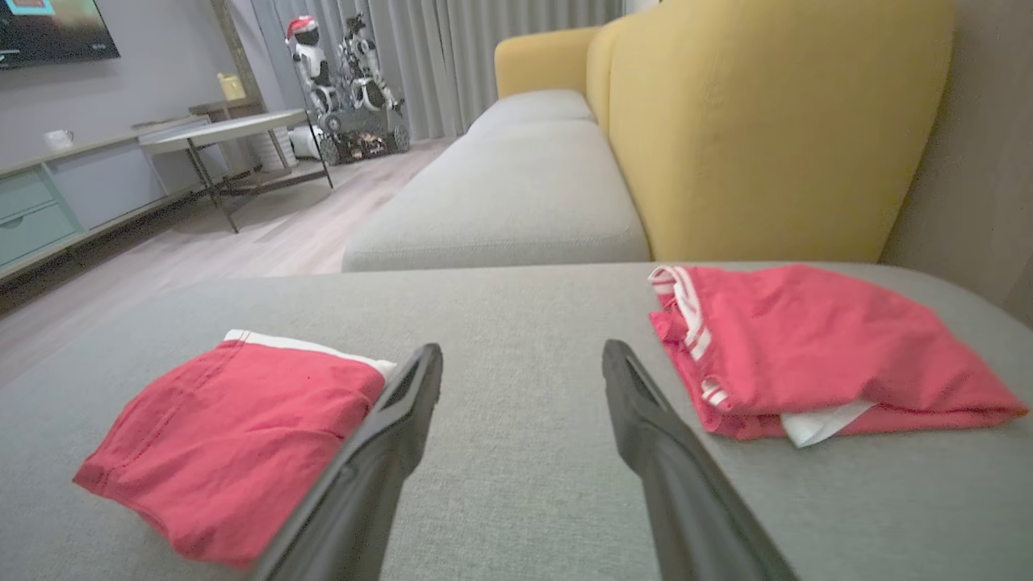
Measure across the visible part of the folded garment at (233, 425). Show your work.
Real span ≈ 14.9 cm
Edge pixels: (155, 528), (299, 341)
Span in pixels = √((299 - 155)² + (528 - 341)²) = 236 px
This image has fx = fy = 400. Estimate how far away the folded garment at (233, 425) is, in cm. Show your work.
Depth = focal length × real span / span in pixels = 400 × 14.9 / 236 = 25.3 cm
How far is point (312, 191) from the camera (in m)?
2.48
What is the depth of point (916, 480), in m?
0.22
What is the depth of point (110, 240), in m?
2.11
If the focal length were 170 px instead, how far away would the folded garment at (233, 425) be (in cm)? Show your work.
Depth = focal length × real span / span in pixels = 170 × 14.9 / 236 = 10.7 cm
